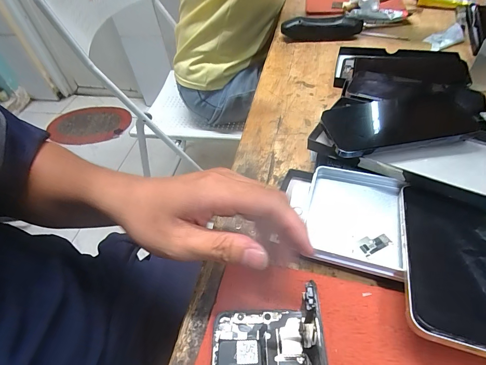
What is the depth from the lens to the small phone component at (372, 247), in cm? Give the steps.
Edge pixels: (360, 250), (387, 236)
True size across the view ~ 2.7 cm
Apparent size = sqrt((387 - 360)**2 + (250 - 236)**2) = 30 px
Focal length ~ 300 px
Distance = focal length * true size / apparent size = 300 * 2.7 / 30 = 27.0 cm
